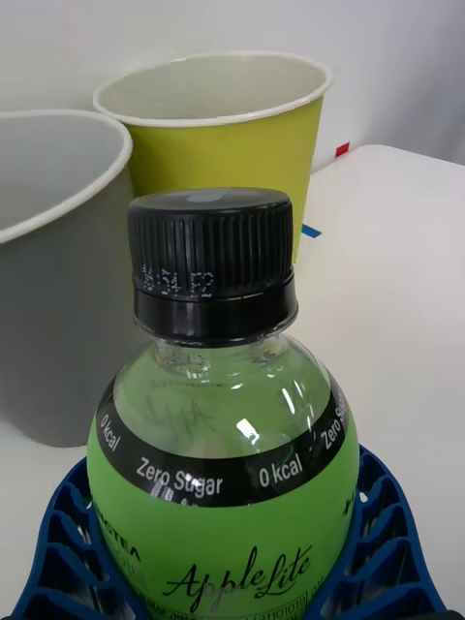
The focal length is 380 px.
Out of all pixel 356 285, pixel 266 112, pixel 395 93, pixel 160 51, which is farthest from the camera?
pixel 395 93

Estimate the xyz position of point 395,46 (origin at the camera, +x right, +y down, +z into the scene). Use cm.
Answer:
(28.6, -46.0, 65.4)

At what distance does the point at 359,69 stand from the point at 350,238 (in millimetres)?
318

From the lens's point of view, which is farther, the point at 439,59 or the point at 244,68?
the point at 439,59

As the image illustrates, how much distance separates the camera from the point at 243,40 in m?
0.452

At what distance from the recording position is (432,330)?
15.97 inches

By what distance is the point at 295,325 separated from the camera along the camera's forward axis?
428 mm

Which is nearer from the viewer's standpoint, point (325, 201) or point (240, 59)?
point (240, 59)

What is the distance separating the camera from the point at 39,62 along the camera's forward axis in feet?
1.063

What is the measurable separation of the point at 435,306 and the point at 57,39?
457 millimetres

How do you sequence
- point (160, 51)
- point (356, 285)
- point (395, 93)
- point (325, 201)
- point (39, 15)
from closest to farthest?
1. point (39, 15)
2. point (160, 51)
3. point (356, 285)
4. point (325, 201)
5. point (395, 93)

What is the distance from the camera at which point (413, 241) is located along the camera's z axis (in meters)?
0.517

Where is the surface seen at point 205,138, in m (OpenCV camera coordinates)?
(-0.018, -0.122, 0.266)

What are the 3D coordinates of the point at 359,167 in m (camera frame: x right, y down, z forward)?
(0.233, -0.262, 0.686)

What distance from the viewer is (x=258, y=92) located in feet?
1.343

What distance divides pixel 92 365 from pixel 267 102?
0.328 metres

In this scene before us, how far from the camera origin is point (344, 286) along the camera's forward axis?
0.467m

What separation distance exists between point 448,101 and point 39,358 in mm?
1049

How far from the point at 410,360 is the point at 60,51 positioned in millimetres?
434

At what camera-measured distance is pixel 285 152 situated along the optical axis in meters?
0.298

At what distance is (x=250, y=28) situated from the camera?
45.2 cm

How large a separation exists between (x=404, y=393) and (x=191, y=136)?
29.0cm
